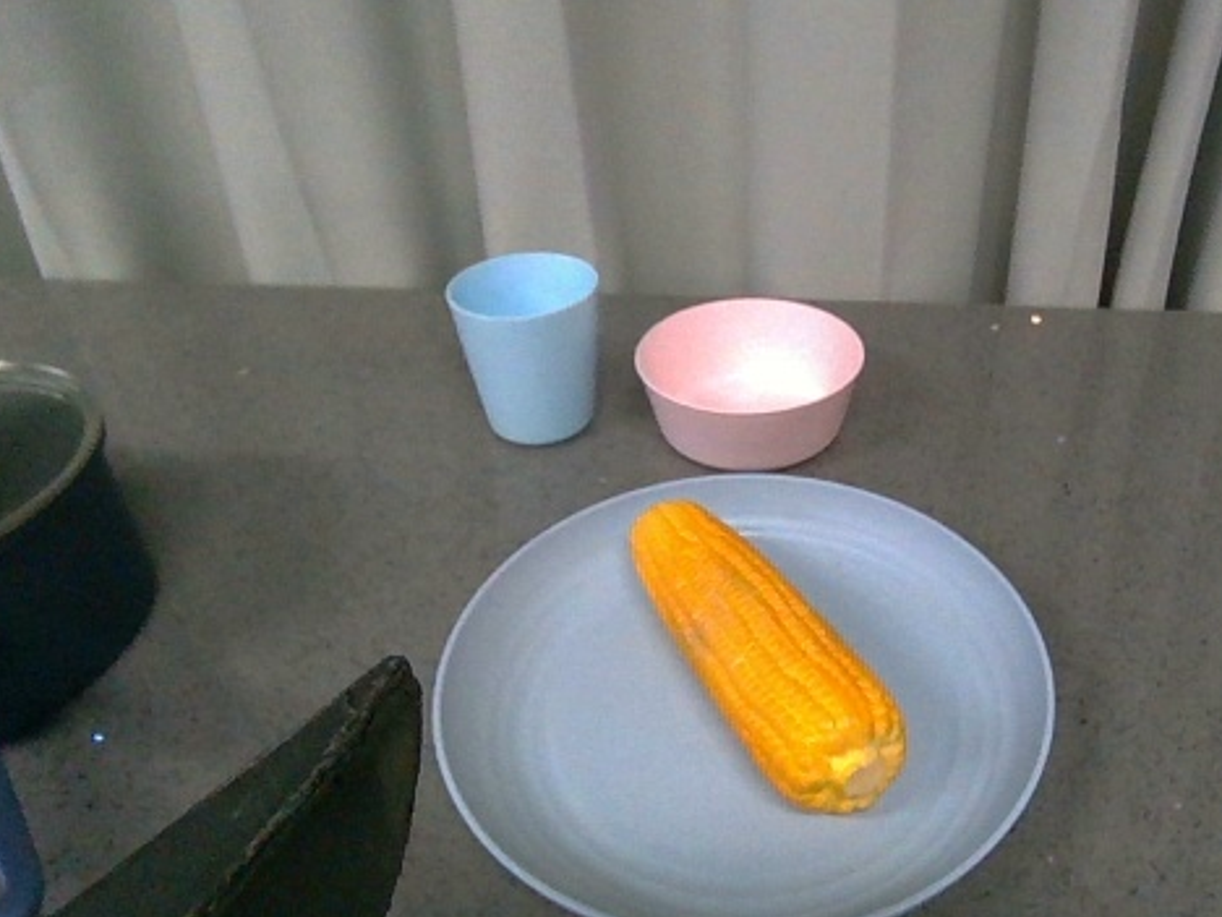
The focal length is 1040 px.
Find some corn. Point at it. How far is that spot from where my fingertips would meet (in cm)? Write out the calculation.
Where the fingertips would meet: pixel (841, 682), depth: about 10.0 cm
Corn: pixel (815, 717), depth: about 33.8 cm
Ahead = object depth - fingertip depth = 33.8 - 10.0 = 23.8 cm
Right of the fingertips: about 1.0 cm
Down from the fingertips: about 6.5 cm
Total distance = sqrt(ahead^2 + right^2 + down^2) = sqrt(23.8^2 + 1.0^2 + 6.5^2) = 24.7 cm
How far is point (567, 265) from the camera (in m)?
0.567
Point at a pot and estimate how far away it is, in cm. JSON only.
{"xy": [37, 560], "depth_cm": 38.4}
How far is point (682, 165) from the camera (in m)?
0.689
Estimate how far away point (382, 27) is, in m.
0.648
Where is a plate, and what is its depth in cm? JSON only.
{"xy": [594, 769], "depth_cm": 37.5}
